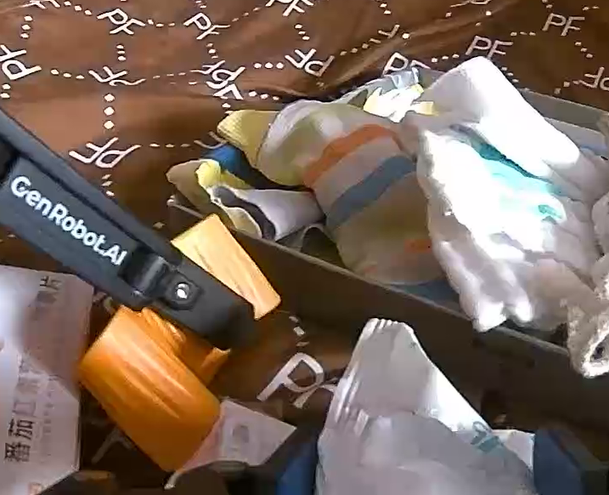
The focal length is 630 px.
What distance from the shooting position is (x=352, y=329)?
24.2 cm

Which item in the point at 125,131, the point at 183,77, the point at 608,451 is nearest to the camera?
the point at 608,451

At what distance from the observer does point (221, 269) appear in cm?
21.2

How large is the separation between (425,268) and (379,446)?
118 mm

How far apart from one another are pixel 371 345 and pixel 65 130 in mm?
260

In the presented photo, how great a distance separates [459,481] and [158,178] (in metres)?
0.252

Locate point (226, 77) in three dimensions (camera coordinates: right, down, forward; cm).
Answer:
(-5.9, -12.1, 44.1)

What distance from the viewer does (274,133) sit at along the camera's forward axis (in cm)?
30.3

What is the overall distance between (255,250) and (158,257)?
94mm

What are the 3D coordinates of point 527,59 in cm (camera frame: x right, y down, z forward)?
(17.2, -15.2, 46.2)

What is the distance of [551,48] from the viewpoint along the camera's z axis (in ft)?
1.521

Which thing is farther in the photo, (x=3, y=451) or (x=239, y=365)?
(x=239, y=365)

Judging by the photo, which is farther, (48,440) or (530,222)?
(530,222)

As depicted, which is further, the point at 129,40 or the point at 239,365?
the point at 129,40

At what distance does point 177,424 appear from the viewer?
6.65 inches

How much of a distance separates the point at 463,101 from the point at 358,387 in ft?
0.455

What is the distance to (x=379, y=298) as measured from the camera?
22.8 cm

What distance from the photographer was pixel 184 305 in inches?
6.78

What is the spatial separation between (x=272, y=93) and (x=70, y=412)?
31.5cm

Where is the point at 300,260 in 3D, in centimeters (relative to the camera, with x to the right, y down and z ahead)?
(-0.2, 0.5, 24.3)

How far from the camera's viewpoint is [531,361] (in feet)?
0.645

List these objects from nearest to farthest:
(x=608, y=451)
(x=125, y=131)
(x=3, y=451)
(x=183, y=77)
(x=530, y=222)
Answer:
(x=3, y=451) < (x=608, y=451) < (x=530, y=222) < (x=125, y=131) < (x=183, y=77)

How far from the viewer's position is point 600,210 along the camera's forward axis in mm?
221
